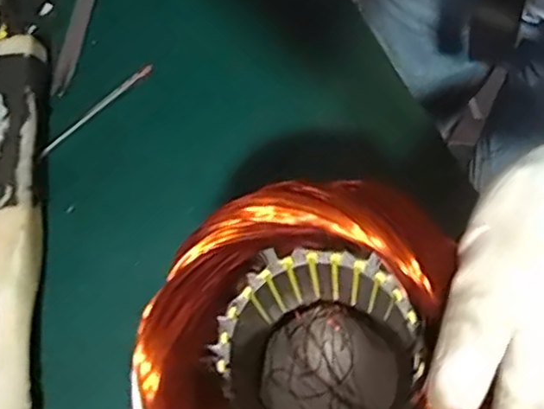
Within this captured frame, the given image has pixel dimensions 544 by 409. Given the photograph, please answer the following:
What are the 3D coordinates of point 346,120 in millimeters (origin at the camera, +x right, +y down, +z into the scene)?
(61, -68, 504)

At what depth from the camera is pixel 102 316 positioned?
46.2 centimetres

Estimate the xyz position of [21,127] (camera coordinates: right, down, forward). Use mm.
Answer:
(-186, -58, 478)

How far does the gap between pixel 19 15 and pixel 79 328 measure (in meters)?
0.275

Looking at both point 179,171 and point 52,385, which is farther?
point 179,171

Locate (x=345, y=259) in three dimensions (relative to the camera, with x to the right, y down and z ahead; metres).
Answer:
(0.036, 0.026, 0.309)

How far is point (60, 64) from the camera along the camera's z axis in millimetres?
526

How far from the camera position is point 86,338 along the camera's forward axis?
17.93 inches

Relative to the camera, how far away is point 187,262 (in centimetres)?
28.1

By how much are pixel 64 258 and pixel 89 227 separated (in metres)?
0.028

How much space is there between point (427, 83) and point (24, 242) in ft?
1.509

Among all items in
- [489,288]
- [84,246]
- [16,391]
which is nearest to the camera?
[489,288]

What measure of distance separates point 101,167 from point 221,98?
109 millimetres

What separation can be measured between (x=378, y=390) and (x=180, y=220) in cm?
18.9

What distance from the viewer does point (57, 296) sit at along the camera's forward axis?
460 mm

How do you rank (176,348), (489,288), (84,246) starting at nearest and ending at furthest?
(489,288) → (176,348) → (84,246)

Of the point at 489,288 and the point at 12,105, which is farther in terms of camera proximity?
the point at 12,105

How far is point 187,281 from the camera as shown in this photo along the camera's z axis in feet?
0.904

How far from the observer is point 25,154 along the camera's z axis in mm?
473

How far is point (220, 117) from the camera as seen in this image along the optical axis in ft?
1.702

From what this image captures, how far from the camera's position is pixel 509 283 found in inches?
9.52

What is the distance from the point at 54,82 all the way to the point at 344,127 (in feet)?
0.787

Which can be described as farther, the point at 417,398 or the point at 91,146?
the point at 91,146
